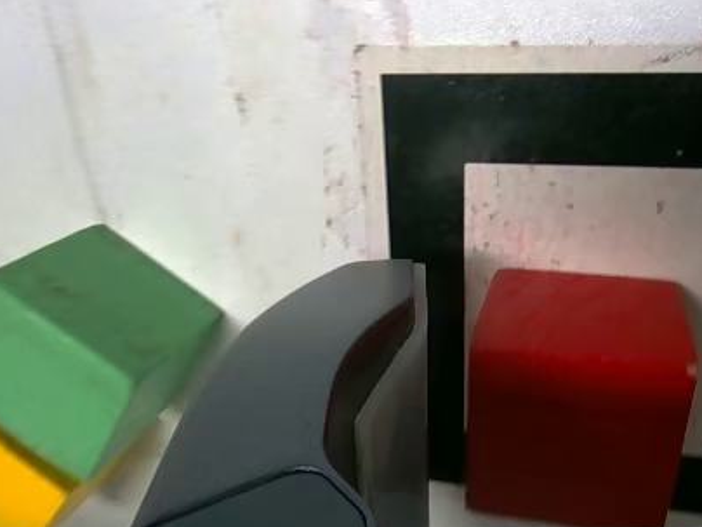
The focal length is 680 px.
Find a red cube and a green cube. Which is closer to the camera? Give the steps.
Red cube: pixel (582, 360), depth ≈ 11.9 cm
Green cube: pixel (87, 336), depth ≈ 14.8 cm
Comparison: 11.9 < 14.8
Closer to the camera: red cube
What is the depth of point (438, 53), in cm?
13.7
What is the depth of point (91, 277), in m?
0.160
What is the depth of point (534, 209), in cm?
14.8
